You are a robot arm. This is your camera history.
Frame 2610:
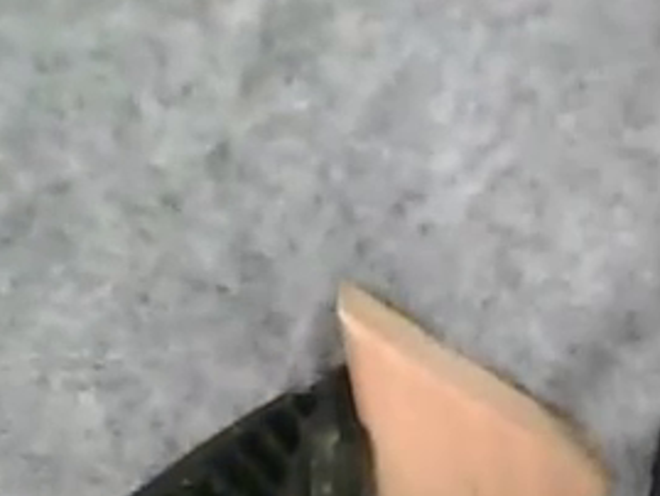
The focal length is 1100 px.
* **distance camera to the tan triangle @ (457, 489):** 11.3cm
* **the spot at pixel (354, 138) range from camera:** 10.3cm
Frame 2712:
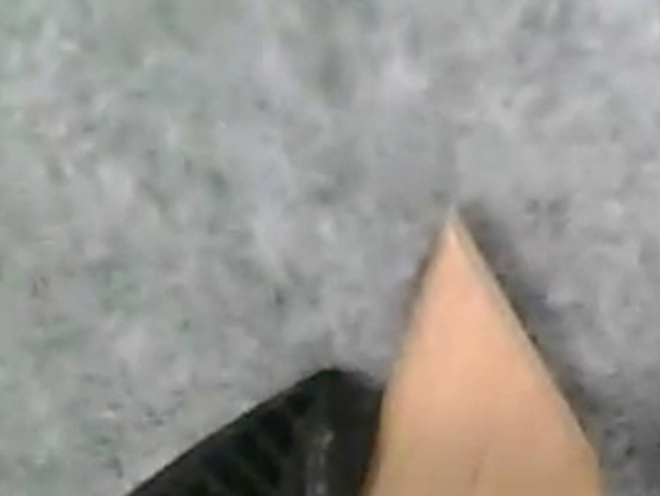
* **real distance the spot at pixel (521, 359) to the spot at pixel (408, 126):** 2.6cm
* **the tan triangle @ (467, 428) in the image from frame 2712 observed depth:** 11.0cm
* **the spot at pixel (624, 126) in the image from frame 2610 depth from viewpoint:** 10.0cm
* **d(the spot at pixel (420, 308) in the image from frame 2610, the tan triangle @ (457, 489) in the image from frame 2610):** 1.9cm
